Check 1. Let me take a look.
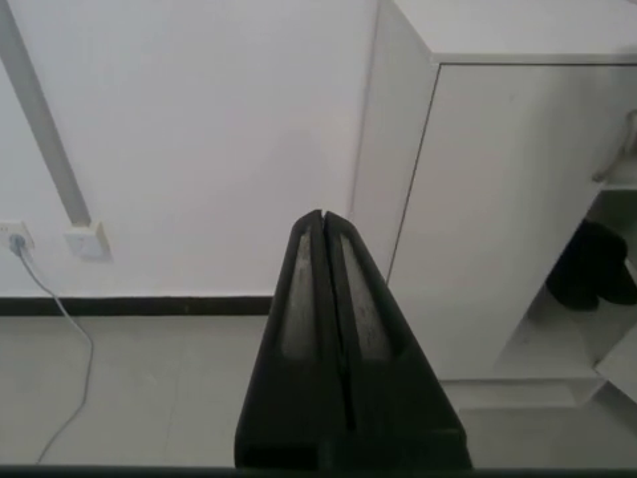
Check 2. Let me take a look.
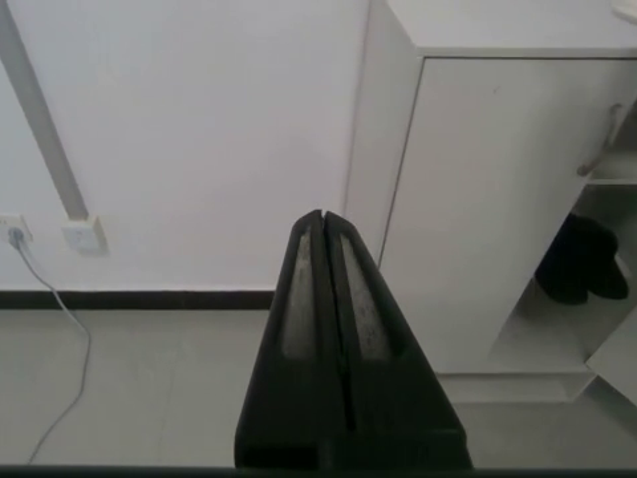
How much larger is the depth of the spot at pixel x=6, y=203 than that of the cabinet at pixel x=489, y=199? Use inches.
10.1

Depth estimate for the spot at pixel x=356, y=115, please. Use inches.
27.2

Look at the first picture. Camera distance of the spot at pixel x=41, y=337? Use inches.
35.6

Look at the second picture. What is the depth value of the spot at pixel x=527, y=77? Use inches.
16.1

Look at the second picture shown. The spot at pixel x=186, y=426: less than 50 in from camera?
yes

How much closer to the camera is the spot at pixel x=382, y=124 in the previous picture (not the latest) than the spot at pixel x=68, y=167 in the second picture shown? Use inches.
6.2

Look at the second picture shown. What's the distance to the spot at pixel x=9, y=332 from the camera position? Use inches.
35.9

